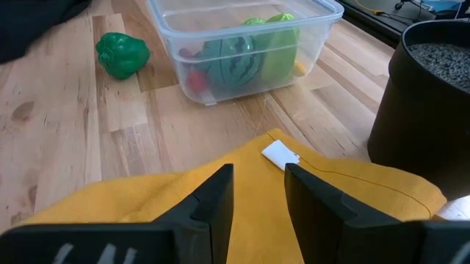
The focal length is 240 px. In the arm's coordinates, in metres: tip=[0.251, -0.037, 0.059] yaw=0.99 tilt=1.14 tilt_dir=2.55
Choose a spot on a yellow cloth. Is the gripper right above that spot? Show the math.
Yellow cloth: pixel (131, 199)
Spot straight below the gripper: (251, 232)
Error right in the picture ≈ -0.076 m
Error up in the picture ≈ 0.014 m
Picture right, in the arm's axes = (cos(yaw), sin(yaw)) = (cos(0.99), sin(0.99)) = (0.549, 0.836)
Picture up, in the arm's axes = (-sin(yaw), cos(yaw)) = (-0.836, 0.549)
Move = error right · picture right + error up · picture up = -0.076 · (0.549, 0.836) + 0.014 · (-0.836, 0.549) = (-0.053, -0.056) m
Target = tip + move = (0.251, -0.037) + (-0.053, -0.056) = (0.198, -0.093) m
Length of the move = √((-0.053)² + (-0.056)²) = 0.077 m
Lined up (within 0.02 m)? 0.077 ≥ 0.02, so no
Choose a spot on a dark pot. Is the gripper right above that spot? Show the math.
Dark pot: pixel (418, 144)
Spot straight below the gripper: (251, 232)
Error right in the picture ≈ 0.109 m
Error up in the picture ≈ 0.043 m
Picture right, in the arm's axes = (cos(yaw), sin(yaw)) = (cos(0.99), sin(0.99)) = (0.549, 0.836)
Picture up, in the arm's axes = (-sin(yaw), cos(yaw)) = (-0.836, 0.549)
Move = error right · picture right + error up · picture up = 0.109 · (0.549, 0.836) + 0.043 · (-0.836, 0.549) = (0.024, 0.115) m
Target = tip + move = (0.251, -0.037) + (0.024, 0.115) = (0.275, 0.078) m
Length of the move = √(0.024² + 0.115²) = 0.117 m
Lined up (within 0.02 m)? 0.117 ≥ 0.02, so no
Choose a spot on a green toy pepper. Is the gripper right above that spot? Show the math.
Green toy pepper: pixel (123, 50)
Spot straight below the gripper: (251, 232)
Error right in the picture ≈ -0.130 m
Error up in the picture ≈ 0.173 m
Picture right, in the arm's axes = (cos(yaw), sin(yaw)) = (cos(0.99), sin(0.99)) = (0.549, 0.836)
Picture up, in the arm's axes = (-sin(yaw), cos(yaw)) = (-0.836, 0.549)
Move = error right · picture right + error up · picture up = -0.130 · (0.549, 0.836) + 0.173 · (-0.836, 0.549) = (-0.216, -0.014) m
Target = tip + move = (0.251, -0.037) + (-0.216, -0.014) = (0.035, -0.051) m
Length of the move = √((-0.216)² + (-0.014)²) = 0.216 m
Lined up (within 0.02 m)? 0.216 ≥ 0.02, so no
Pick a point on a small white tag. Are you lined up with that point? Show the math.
Small white tag: pixel (276, 151)
Spot straight below the gripper: (251, 232)
Error right in the picture ≈ 0.022 m
Error up in the picture ≈ 0.062 m
Picture right, in the arm's axes = (cos(yaw), sin(yaw)) = (cos(0.99), sin(0.99)) = (0.549, 0.836)
Picture up, in the arm's axes = (-sin(yaw), cos(yaw)) = (-0.836, 0.549)
Move = error right · picture right + error up · picture up = 0.022 · (0.549, 0.836) + 0.062 · (-0.836, 0.549) = (-0.040, 0.052) m
Target = tip + move = (0.251, -0.037) + (-0.040, 0.052) = (0.211, 0.015) m
Length of the move = √((-0.040)² + 0.052²) = 0.066 m
Lined up (within 0.02 m)? 0.066 ≥ 0.02, so no
